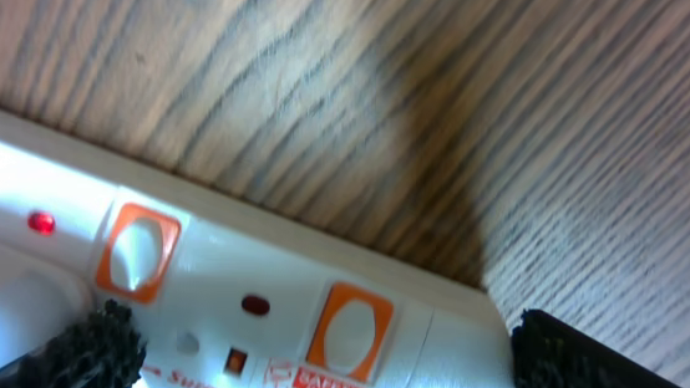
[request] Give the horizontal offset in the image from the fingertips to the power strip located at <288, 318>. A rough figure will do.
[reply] 1 centimetre to the left or so.
